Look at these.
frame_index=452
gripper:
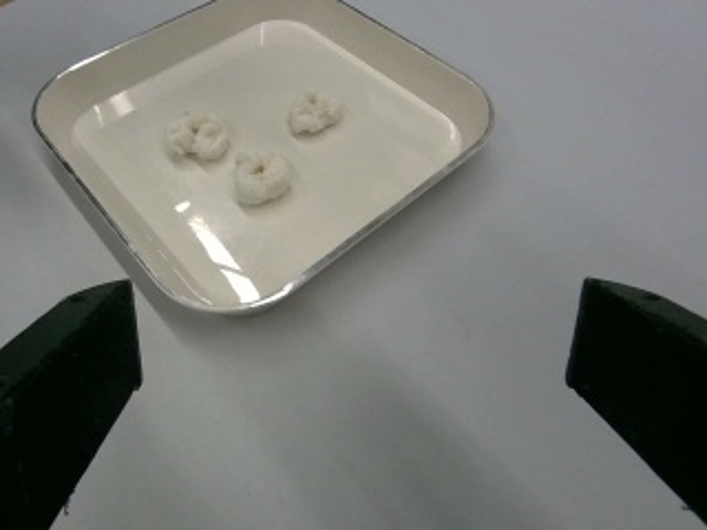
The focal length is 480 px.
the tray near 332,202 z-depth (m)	0.186
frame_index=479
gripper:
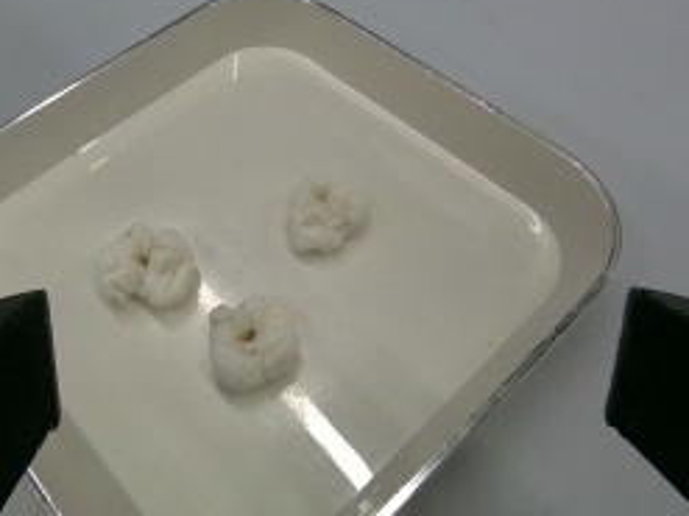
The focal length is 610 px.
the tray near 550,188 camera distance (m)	0.171
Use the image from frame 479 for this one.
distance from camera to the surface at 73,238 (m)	0.169
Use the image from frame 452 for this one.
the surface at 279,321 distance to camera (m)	0.161
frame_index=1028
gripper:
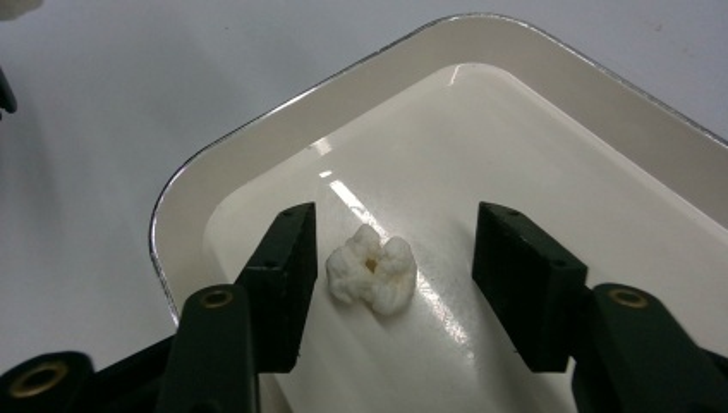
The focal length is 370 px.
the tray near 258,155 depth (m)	0.133
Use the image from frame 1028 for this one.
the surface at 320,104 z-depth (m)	0.136
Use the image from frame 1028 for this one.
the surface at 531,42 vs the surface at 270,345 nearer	surface at 270,345
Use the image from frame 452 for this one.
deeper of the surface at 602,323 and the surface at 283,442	surface at 283,442
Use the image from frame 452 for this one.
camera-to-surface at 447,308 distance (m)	0.168
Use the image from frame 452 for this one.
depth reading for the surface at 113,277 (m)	0.166
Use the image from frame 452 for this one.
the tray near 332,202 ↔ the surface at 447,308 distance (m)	0.059
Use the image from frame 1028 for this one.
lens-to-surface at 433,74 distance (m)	0.153
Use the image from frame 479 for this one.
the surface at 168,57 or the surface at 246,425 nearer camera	surface at 246,425
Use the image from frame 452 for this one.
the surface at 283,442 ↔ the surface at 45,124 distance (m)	0.159
